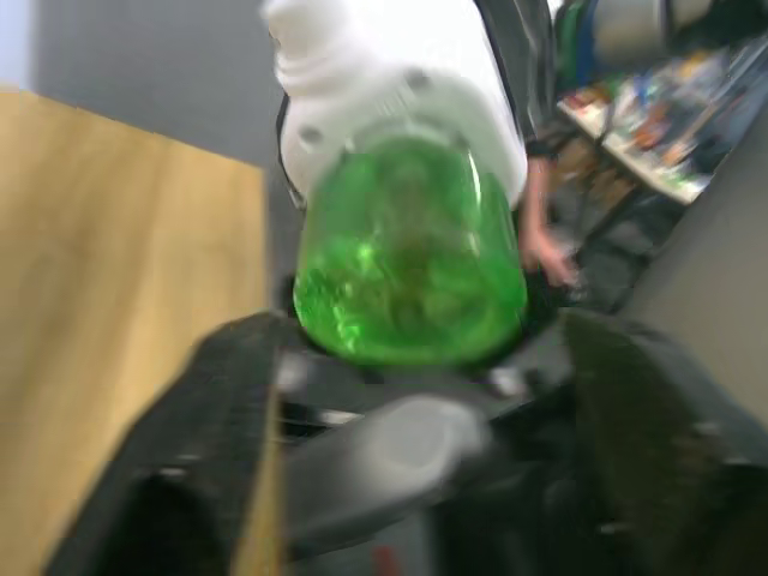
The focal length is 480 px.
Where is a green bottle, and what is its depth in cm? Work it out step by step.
Position in the image: (409, 279)
Edges: (410, 119), (410, 364)
Size in pixels = 364 - 119 = 245 px
True size ≈ 5.1 cm
Distance from the camera = focal length · true size / size in pixels = 480 · 5.1 / 245 = 10.0 cm
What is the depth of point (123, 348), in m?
0.321
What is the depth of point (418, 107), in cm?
9.5
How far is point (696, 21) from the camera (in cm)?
25.3
